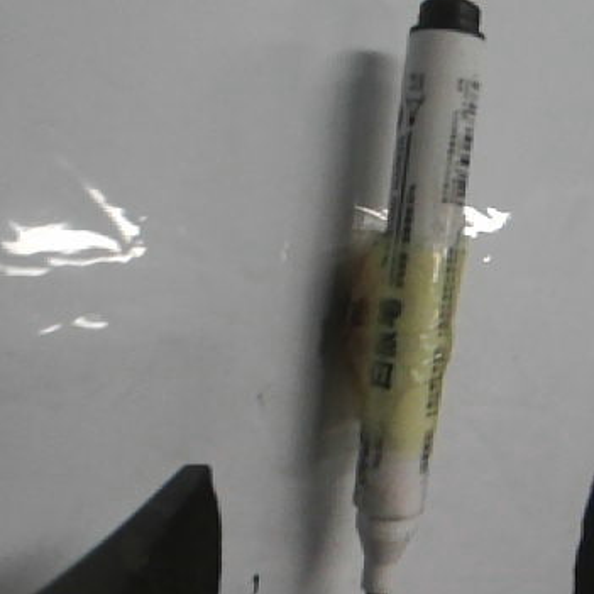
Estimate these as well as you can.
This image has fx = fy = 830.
Question: quick check: the whiteboard located at <129, 121> left or right of the tool tip
Answer: left

Question: Say how far the tool tip is from the marker located at <408, 286>. Round it. Spell it out.
Answer: six centimetres

Question: Per the end effector's camera, does it need to go up or down to point at the whiteboard located at <129, 121>?
Answer: up

Question: How far should the end effector advance along its axis to be level with the whiteboard located at <129, 121>? Round it. Spell it out.
Answer: five centimetres

